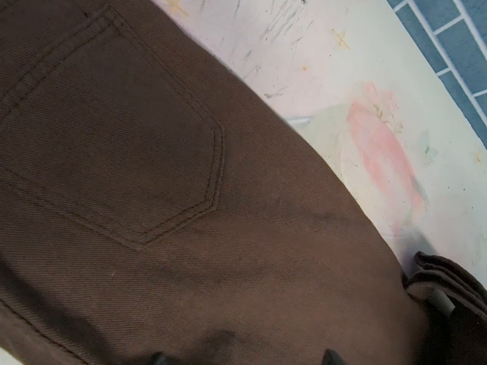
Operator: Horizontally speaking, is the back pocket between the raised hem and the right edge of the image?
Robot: no
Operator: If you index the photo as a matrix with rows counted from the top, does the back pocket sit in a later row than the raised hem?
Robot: no
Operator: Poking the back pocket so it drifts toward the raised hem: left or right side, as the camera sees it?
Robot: left
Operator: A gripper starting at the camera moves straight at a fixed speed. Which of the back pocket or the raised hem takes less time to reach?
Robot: the back pocket
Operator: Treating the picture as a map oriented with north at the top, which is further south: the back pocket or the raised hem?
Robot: the raised hem
